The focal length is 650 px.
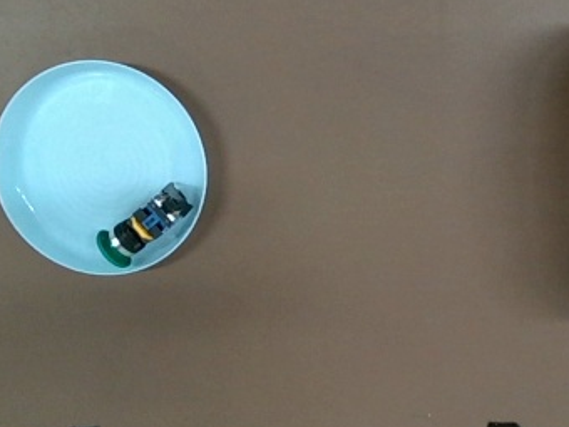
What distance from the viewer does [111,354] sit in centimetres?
62.2

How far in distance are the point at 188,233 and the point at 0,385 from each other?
0.825ft

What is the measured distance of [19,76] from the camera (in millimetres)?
574

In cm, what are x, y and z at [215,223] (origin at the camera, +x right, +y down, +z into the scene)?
(-6.0, 0.9, 58.2)

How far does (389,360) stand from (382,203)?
14.7 cm

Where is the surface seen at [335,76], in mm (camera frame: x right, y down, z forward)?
(43, -115, 540)

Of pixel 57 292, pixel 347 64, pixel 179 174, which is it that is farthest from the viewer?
pixel 57 292

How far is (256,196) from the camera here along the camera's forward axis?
571mm

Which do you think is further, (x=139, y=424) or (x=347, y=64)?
(x=139, y=424)

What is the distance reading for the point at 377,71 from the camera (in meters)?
0.535

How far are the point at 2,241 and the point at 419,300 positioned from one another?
380mm

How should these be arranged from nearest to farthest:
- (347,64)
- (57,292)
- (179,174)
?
(347,64), (179,174), (57,292)

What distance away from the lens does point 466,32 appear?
51.9cm

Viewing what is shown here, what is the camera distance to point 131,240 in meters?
0.555

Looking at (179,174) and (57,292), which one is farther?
(57,292)

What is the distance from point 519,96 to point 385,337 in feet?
0.795

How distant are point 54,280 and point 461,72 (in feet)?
1.335

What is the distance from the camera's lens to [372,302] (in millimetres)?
580

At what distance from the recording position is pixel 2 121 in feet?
1.861

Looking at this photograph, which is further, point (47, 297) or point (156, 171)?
point (47, 297)

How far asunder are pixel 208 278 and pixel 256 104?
16.3cm

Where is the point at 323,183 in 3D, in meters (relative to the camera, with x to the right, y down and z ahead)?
(0.035, -0.026, 0.562)

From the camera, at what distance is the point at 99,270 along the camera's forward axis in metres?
0.583
